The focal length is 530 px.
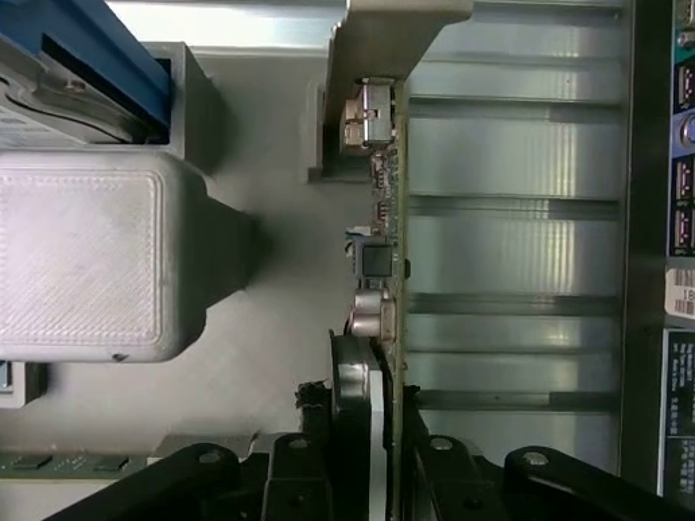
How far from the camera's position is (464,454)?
10.8cm

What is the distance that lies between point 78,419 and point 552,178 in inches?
8.44

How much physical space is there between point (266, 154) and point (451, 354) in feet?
0.364

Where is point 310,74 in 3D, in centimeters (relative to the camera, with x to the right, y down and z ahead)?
(-1.5, -7.4, 20.9)

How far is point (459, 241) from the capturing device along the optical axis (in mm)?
218

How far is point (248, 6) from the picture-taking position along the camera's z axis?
0.211 metres

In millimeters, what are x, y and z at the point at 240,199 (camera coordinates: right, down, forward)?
(-43, -24, 209)

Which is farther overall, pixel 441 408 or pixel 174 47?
pixel 441 408

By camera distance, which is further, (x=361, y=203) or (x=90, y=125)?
(x=361, y=203)

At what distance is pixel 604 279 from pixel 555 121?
0.067m

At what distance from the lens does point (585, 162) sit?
0.218m

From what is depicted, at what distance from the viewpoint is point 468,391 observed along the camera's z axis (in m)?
0.221

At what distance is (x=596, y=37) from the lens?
0.216 meters

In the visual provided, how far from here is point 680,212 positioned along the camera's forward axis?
19.9 cm

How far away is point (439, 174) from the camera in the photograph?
217 mm

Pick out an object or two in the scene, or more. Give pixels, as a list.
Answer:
- upright gpu (381, 209)

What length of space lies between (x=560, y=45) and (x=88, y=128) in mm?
182

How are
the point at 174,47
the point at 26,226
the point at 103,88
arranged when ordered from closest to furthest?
the point at 26,226 < the point at 103,88 < the point at 174,47
